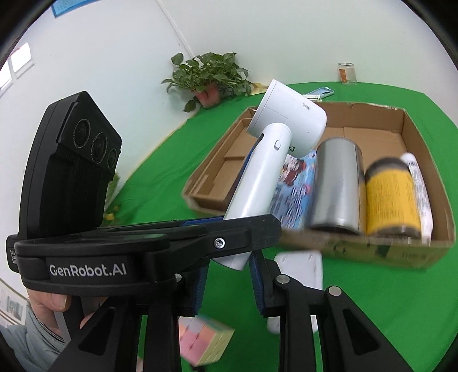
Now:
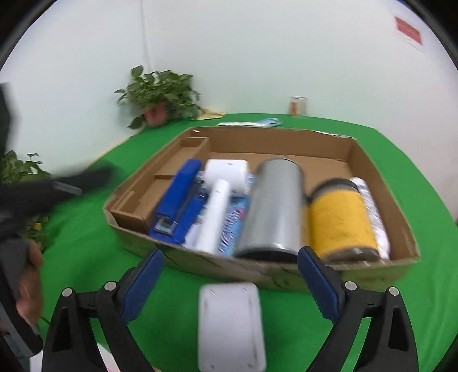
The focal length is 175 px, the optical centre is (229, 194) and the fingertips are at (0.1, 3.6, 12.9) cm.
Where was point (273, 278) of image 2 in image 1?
[333, 248]
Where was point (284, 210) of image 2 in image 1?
[344, 188]
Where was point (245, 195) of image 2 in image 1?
[309, 172]
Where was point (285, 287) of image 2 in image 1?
[342, 255]
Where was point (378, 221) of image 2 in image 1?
[425, 199]
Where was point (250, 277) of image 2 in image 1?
[315, 246]
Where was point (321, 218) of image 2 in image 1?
[375, 195]
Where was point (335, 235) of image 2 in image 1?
[386, 212]
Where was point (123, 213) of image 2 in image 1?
[201, 196]
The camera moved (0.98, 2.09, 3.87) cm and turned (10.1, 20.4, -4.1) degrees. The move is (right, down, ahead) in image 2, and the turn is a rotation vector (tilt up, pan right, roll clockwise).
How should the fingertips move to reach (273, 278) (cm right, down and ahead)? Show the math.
Same point in image 1: (333, 248)
Lens distortion: too large to triangulate
Depth by eye: about 17.5 cm
Right of the camera: about 4.9 cm
Down from the camera: about 9.4 cm
Offset = (right, down, depth) - fingertips = (4.9, 9.4, 17.5) - (0.1, 3.6, 12.9) = (4.8, 5.8, 4.6) cm
Is that point where the fingertips would close? no
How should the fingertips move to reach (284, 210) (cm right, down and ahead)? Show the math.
Same point in image 1: (344, 188)
Lens distortion: too large to triangulate
Depth by eye: about 20.4 cm
Right of the camera: about 6.7 cm
Down from the camera: about 1.9 cm
Offset = (right, down, depth) - fingertips = (6.7, 1.9, 20.4) - (0.1, 3.6, 12.9) = (6.6, -1.7, 7.5) cm
Is that point where the fingertips would close? no
